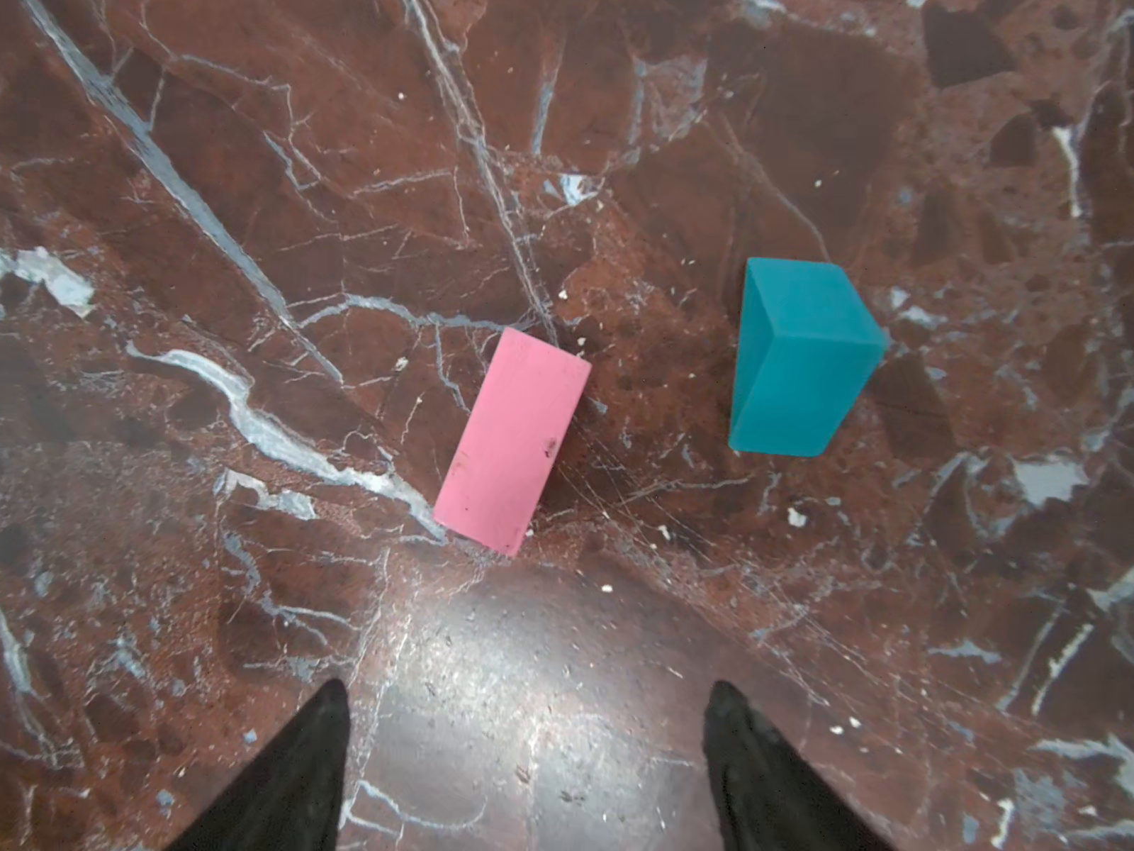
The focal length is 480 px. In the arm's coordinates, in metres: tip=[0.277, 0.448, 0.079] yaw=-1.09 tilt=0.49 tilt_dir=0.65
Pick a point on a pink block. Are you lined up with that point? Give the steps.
Pink block: at (515, 441)
Going straight down, the gripper lands at: (533, 593)
Offset right in the picture ≈ -0.005 m
Offset up in the picture ≈ 0.047 m
Picture right, in the arm's axes = (cos(yaw), sin(yaw)) = (cos(-1.09), sin(-1.09)) = (0.462, -0.887)
Picture up, in the arm's axes = (-sin(yaw), cos(yaw)) = (0.887, 0.462)
Move = offset right × picture right + offset up × picture up = -0.005 × (0.462, -0.887) + 0.047 × (0.887, 0.462) = (0.039, 0.026) m
Target = tip + move = (0.277, 0.448) + (0.039, 0.026) = (0.316, 0.474) m
Distance to move = √(0.039² + 0.026²) = 0.047 m
Lined up (within 0.02 m)? 0.047 ≥ 0.02, so no
